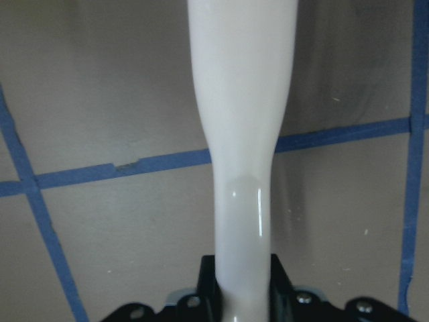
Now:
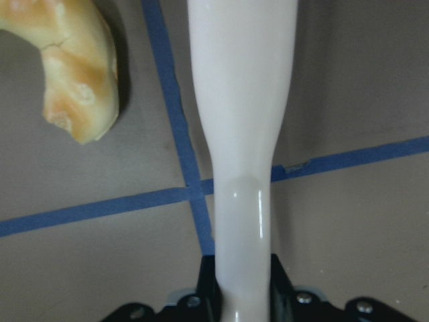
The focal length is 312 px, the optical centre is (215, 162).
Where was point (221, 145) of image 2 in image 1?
moved
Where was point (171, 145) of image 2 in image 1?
[0, 140]
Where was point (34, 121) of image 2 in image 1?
out of view
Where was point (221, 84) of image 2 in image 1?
moved
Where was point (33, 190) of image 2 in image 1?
out of view
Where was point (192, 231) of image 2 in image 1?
[32, 223]
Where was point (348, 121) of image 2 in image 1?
[170, 125]
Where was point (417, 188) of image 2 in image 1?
hidden
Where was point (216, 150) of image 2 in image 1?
moved
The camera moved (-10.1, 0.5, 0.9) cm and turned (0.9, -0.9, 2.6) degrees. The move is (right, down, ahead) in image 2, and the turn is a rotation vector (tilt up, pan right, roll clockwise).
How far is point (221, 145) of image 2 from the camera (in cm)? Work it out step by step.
Same point in image 1: it moved, so can't triangulate
Estimated depth ≈ 12.2 cm
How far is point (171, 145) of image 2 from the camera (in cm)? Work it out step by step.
Same point in image 1: (0, 140)
Lens distortion: small
Corrected for the turn = (0, 140) rotated by (-0.9, 0.9, -2.6) degrees = (7, 155)
Shift in x = 7 - 171 = -164 px
Pixels from centre = 7 - 215 = -208 px
Depth = (focal length · move right - pixels from centre · move ahead) / shift = (312 · (-10.1) - (-208) · 0.9) / (-164) = (-3151.2 - (-187.2)) / (-164) = -2964 / (-164) = 18.1 cm
